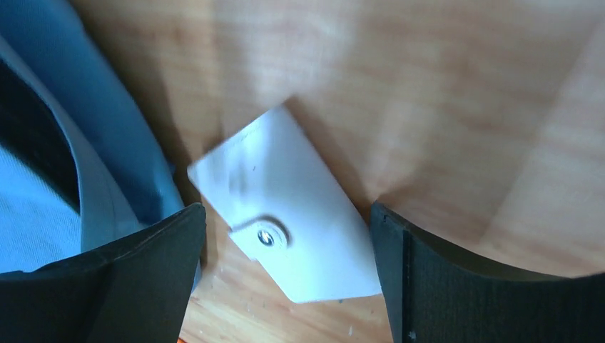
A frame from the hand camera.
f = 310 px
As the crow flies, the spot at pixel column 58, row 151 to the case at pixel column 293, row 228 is 112mm.
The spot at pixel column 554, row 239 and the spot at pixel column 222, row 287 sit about 225mm from each other.
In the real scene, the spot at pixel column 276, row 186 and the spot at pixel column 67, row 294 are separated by 100mm, point to point.
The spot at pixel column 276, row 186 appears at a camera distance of 153mm.
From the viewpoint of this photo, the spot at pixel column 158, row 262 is 99mm away.
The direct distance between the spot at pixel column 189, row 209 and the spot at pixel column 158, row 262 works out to 35mm.
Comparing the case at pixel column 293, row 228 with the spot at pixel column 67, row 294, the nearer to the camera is the spot at pixel column 67, row 294.
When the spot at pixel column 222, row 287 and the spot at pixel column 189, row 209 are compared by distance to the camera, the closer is the spot at pixel column 189, row 209.
